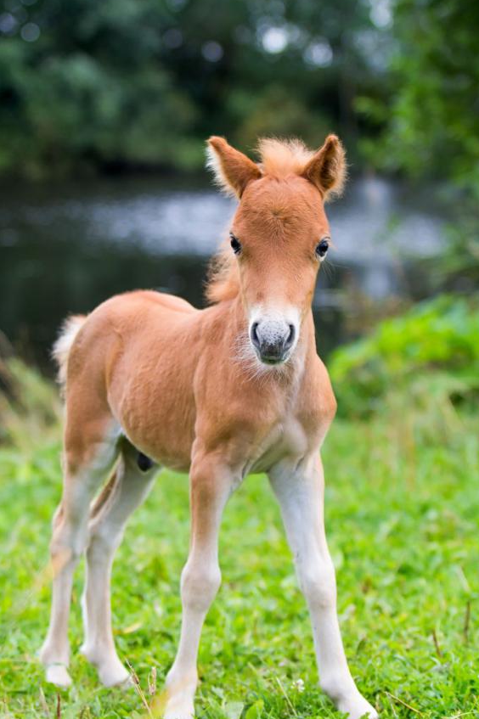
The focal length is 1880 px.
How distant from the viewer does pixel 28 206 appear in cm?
5783

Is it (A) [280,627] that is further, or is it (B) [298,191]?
(A) [280,627]

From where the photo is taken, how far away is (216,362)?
662 cm

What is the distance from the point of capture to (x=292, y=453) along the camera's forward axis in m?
6.53

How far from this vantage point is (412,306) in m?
25.7

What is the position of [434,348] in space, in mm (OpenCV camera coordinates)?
(1930, -109, 18677)

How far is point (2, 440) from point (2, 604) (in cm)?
1036

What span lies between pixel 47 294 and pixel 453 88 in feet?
56.7

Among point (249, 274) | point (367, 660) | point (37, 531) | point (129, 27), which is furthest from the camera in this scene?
point (129, 27)

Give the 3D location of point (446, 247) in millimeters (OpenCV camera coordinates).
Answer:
(2641, -1432, 24079)

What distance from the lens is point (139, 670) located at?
794 cm

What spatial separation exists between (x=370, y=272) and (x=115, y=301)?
32.3 meters

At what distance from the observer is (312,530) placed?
6665 millimetres

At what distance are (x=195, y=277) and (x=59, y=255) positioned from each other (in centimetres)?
663

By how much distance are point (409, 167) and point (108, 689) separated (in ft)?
52.3

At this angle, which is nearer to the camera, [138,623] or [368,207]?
[138,623]

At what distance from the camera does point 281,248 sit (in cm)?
594

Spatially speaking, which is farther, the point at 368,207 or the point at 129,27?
the point at 129,27

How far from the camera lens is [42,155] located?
250ft

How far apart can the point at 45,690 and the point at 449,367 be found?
1184 cm

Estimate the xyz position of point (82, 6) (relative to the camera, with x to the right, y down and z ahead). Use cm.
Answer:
(-636, -1434, 7631)

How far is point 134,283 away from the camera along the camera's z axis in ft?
122

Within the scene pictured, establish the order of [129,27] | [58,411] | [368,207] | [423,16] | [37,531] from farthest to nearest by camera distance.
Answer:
[129,27], [368,207], [423,16], [58,411], [37,531]
